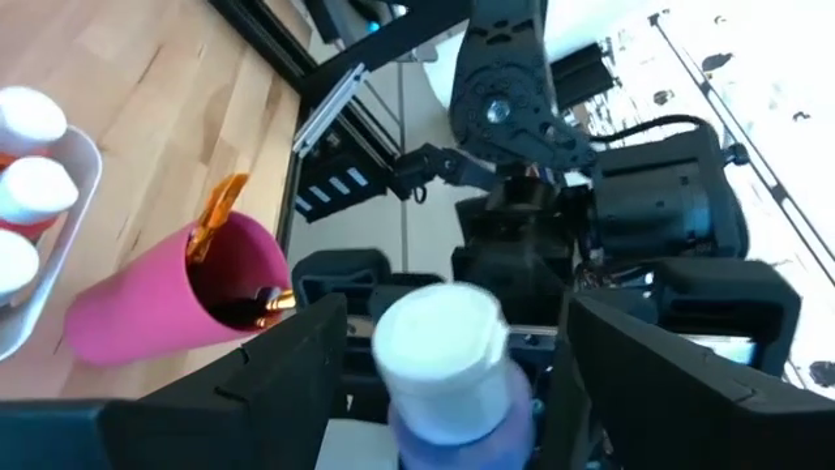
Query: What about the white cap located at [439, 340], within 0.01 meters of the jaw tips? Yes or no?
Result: No
